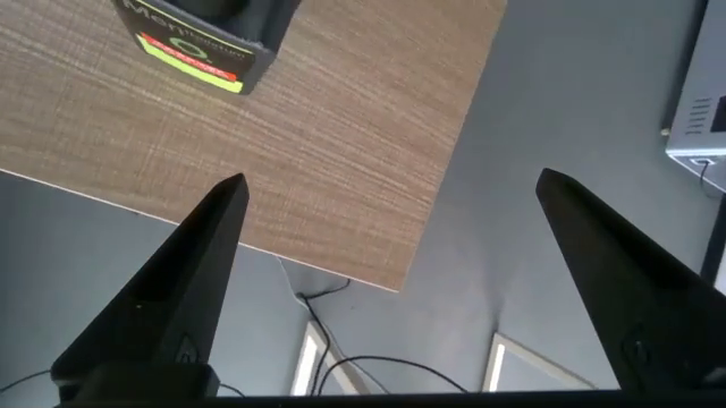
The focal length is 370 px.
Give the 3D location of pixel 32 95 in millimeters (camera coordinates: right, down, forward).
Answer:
(-171, -54, 190)

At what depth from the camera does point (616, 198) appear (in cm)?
154.3

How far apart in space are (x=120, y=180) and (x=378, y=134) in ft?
0.537

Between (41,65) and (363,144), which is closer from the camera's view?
(41,65)

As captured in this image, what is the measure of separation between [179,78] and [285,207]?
9.9 cm

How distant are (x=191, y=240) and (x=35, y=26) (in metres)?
0.184

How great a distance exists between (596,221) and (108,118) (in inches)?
9.22

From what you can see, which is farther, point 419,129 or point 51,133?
point 419,129

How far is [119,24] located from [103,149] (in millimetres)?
68

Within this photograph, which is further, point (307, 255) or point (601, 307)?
point (307, 255)

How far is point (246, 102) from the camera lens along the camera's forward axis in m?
0.230

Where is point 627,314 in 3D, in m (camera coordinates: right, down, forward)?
(0.060, 0.026, 0.083)

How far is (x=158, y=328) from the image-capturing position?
0.071 meters

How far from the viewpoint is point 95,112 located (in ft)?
0.659

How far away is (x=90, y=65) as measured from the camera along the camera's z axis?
0.198m

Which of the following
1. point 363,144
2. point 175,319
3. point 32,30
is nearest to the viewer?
point 175,319

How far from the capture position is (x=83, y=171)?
0.202 metres

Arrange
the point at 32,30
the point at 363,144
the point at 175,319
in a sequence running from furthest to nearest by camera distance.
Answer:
the point at 363,144 > the point at 32,30 > the point at 175,319

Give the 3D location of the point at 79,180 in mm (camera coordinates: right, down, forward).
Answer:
(-155, -11, 202)

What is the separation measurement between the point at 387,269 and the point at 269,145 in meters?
0.126

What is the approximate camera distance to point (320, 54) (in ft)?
0.798

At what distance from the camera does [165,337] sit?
2.74 inches

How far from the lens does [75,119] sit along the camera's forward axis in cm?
19.8
